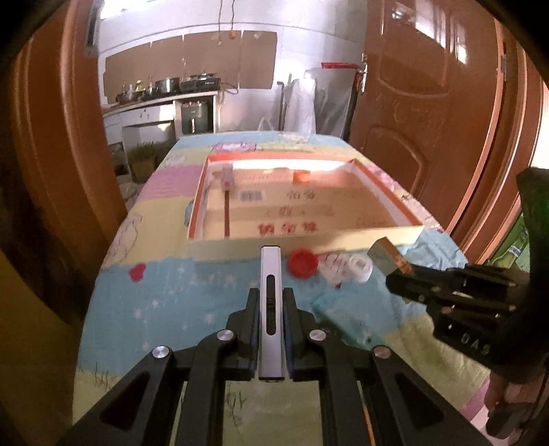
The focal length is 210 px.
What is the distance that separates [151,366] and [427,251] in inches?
13.12

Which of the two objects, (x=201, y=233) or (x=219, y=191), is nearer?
(x=201, y=233)

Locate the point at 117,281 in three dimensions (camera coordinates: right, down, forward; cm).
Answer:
(-16.4, 4.5, 17.7)

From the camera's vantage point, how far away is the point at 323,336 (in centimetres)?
7.1

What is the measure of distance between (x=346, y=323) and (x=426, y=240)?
0.22m

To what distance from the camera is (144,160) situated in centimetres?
151.1

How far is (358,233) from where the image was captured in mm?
219

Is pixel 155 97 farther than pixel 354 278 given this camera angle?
Yes

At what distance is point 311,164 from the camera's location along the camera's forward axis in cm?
39.0

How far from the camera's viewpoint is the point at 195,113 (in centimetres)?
142.0

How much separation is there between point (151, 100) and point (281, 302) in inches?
69.52

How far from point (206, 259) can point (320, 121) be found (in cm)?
177.0

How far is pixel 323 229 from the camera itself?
0.26 meters

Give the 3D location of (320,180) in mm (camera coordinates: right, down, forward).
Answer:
(87, -106, 357)

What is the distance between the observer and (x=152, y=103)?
1.16 metres

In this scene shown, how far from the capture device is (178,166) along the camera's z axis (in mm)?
386

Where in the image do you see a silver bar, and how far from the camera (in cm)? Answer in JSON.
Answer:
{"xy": [271, 302], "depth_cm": 10.1}

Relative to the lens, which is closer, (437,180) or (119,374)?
(119,374)
